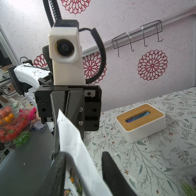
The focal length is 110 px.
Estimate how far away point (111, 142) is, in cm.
49.7
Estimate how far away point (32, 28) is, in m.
0.635
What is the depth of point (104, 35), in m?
0.620
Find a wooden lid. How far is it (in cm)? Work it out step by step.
Location: (140, 121)
Edges: (121, 124), (155, 109)
Apparent size = sqrt((155 - 121)^2 + (124 - 109)^2) = 37 px
Actual size ≈ 17.0 cm
Distance from the camera = focal length * actual size / apparent size = 110 * 17.0 / 37 = 50.5 cm
